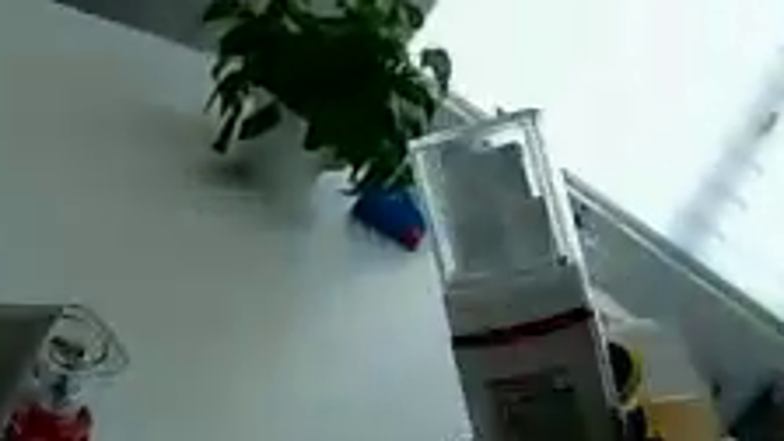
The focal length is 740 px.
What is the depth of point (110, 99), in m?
1.016
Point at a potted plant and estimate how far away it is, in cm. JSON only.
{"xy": [341, 75], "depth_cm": 103.4}
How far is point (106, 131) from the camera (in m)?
0.904
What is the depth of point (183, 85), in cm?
133.3
